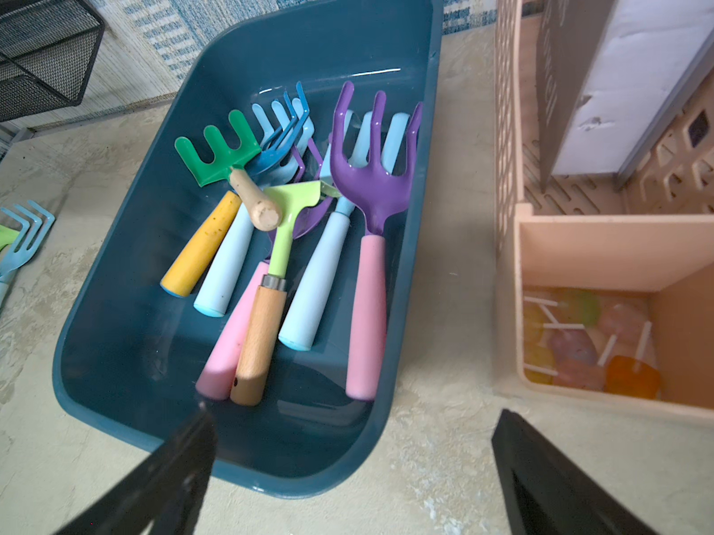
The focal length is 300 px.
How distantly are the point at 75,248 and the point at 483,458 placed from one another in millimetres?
495

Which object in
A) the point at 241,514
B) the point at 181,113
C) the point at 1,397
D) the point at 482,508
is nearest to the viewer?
the point at 482,508

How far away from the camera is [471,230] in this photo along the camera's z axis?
0.24 metres

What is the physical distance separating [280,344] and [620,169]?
269mm

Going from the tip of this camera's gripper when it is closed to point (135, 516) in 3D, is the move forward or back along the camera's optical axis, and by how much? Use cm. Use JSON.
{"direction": "back", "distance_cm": 3.1}

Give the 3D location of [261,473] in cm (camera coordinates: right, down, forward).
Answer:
(-4.5, 9.1, 14.3)

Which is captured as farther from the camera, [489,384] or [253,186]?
[253,186]

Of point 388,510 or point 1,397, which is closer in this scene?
point 388,510

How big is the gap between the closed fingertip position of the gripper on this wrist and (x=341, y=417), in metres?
0.12

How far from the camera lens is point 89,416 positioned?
0.18 metres

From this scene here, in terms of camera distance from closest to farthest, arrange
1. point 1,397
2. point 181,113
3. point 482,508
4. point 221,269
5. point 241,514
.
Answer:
point 482,508
point 241,514
point 221,269
point 181,113
point 1,397

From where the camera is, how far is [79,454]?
26.8 cm

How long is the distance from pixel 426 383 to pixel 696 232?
15.0 centimetres

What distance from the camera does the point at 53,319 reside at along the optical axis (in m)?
0.34

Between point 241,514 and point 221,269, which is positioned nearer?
point 241,514

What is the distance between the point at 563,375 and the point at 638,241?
3.18 inches

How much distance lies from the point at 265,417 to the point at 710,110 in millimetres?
292

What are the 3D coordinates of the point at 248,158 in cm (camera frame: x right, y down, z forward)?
(-11.1, -10.4, 30.7)

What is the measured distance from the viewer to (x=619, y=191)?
209 mm

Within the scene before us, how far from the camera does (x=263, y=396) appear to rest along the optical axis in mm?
228

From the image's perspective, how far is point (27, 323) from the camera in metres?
0.36

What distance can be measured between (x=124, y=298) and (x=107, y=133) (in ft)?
1.20

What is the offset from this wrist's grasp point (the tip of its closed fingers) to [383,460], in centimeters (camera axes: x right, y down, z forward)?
(1.7, 6.7, 10.1)

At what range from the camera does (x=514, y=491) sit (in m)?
0.09

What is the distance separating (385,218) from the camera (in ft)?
0.76

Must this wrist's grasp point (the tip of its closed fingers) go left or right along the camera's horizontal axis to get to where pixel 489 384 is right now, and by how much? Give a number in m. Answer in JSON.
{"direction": "right", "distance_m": 0.085}

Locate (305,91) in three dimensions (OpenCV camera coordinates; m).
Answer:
(-0.059, -0.187, 0.340)
